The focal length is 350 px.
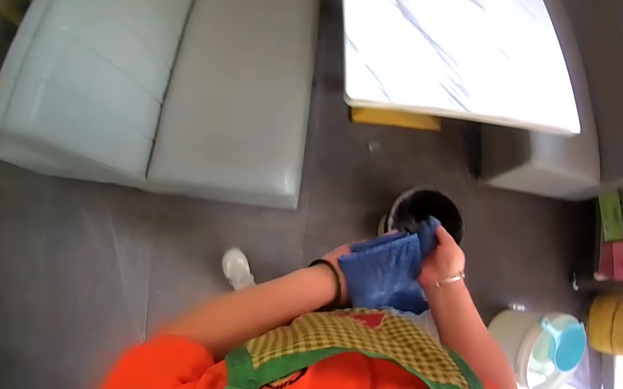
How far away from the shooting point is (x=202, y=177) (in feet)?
3.066

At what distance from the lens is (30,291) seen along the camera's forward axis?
4.541 feet

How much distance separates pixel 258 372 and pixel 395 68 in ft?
1.989

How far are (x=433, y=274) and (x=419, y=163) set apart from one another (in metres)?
0.945

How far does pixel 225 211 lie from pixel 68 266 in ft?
2.913

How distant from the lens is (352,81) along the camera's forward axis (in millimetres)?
643

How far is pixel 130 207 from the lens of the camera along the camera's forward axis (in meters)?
1.234

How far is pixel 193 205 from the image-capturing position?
47.16 inches

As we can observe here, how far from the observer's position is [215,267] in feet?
4.045

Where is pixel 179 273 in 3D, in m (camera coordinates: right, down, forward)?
(-0.502, 0.306, 1.236)

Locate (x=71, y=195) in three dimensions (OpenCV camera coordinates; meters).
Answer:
(-1.070, 0.003, 1.278)

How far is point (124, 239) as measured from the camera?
125.4 centimetres

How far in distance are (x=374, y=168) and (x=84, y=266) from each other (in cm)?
134.2

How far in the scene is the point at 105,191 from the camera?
4.078 ft

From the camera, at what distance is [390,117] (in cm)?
127.4

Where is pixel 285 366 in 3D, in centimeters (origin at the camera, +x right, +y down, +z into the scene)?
(-1.6, 12.0, 22.1)

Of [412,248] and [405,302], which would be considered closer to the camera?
[412,248]

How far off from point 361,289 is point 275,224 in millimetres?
863

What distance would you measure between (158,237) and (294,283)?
99.2 centimetres
